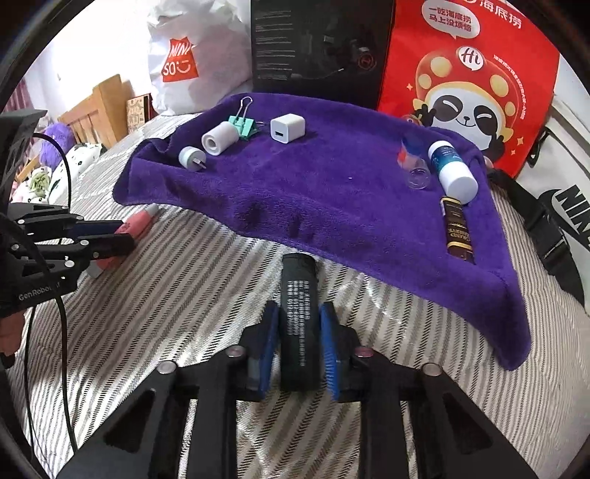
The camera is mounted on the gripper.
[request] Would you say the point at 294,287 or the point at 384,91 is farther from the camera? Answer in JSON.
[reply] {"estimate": "point at 384,91"}
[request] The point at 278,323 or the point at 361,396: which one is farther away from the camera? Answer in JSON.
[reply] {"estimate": "point at 278,323"}
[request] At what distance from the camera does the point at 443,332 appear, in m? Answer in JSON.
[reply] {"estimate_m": 0.115}
